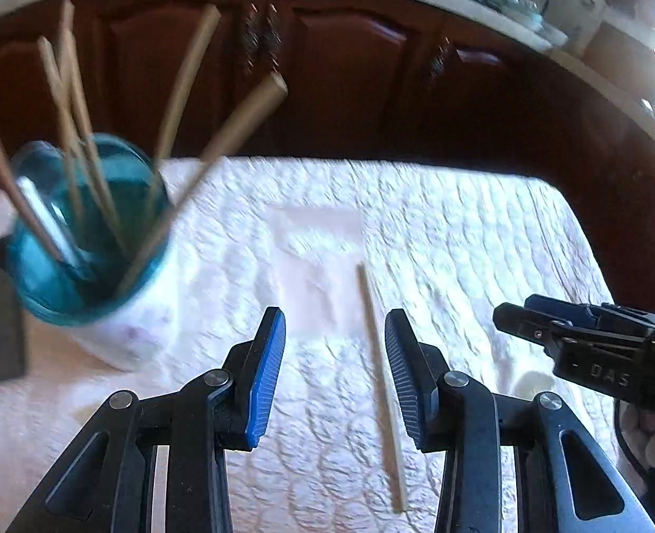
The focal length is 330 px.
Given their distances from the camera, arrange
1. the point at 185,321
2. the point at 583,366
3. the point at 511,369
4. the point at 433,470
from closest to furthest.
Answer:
the point at 583,366 → the point at 433,470 → the point at 185,321 → the point at 511,369

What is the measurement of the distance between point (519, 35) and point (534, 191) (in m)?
0.52

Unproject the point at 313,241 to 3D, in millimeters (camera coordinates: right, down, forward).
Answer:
(-14, -25, 322)

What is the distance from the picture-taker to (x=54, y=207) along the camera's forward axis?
16.0 centimetres

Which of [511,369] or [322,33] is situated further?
[322,33]

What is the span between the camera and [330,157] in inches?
31.52

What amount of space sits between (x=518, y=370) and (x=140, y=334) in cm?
33.2

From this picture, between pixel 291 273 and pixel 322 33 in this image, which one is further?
pixel 322 33

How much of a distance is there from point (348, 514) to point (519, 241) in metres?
0.38

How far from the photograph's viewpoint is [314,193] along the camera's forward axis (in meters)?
0.32

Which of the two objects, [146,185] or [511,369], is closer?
[146,185]

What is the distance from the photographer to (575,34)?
81.3 cm

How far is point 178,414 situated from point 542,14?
1.54 metres

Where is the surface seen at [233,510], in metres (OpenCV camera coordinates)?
(-0.065, 0.170, 0.172)

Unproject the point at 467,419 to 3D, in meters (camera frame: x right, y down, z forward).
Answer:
(0.032, 0.036, 0.064)

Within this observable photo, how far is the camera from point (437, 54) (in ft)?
2.01

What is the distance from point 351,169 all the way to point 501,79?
2.317 ft

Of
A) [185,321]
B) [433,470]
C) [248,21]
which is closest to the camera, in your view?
[433,470]

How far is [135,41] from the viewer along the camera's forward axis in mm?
426

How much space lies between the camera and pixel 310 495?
19.1 cm

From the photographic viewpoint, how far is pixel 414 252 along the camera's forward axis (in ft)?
1.14

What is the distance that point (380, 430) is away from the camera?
0.23m

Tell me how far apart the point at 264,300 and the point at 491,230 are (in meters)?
0.29
